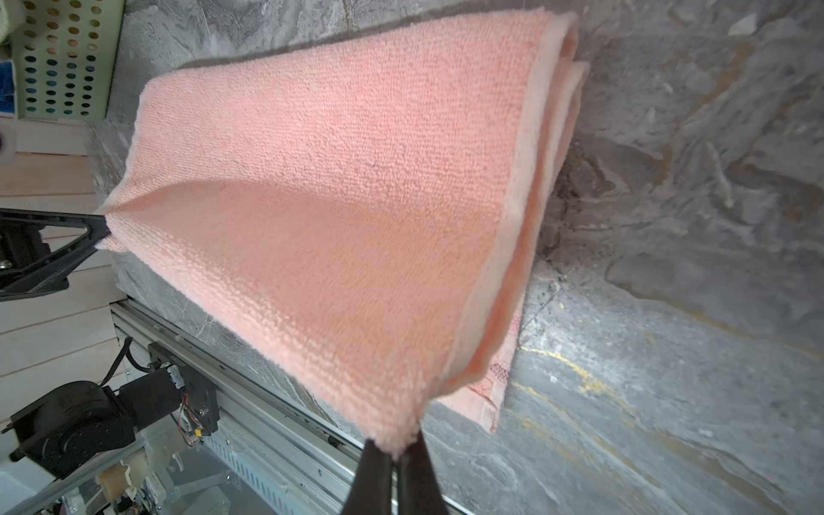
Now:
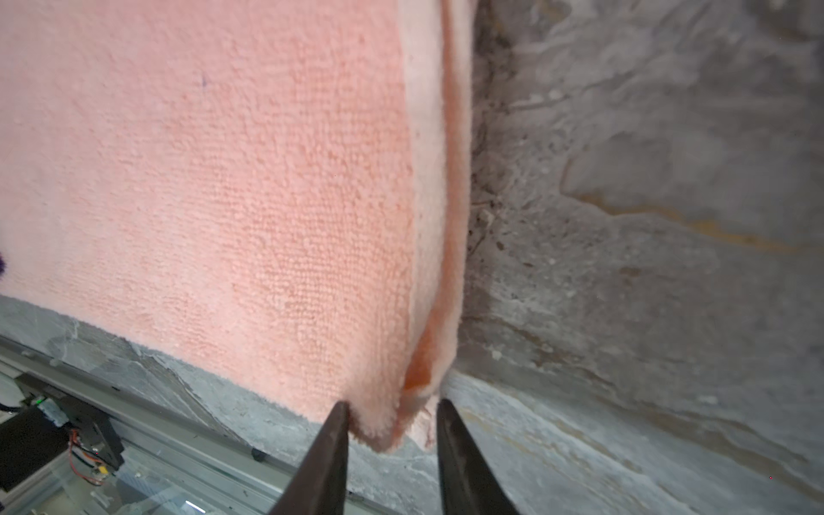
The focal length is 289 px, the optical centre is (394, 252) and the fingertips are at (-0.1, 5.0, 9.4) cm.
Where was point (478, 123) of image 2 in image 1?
[555, 232]
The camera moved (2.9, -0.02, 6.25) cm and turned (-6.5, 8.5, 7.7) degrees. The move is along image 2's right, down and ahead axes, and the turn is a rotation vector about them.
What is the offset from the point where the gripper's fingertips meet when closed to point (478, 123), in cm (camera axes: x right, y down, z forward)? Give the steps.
In image 1: (555, 232)
Lens distortion: small, but non-square pixels can throw off triangulation
Depth ≈ 7.7 cm
Right of the camera ≈ 2.3 cm
Down from the camera ≈ -3.2 cm
From the fingertips = (right, down, depth) - fingertips = (2.3, -3.2, 7.7) - (-0.1, 5.0, 9.4) = (2.4, -8.2, -1.7) cm
Between the fingers? no
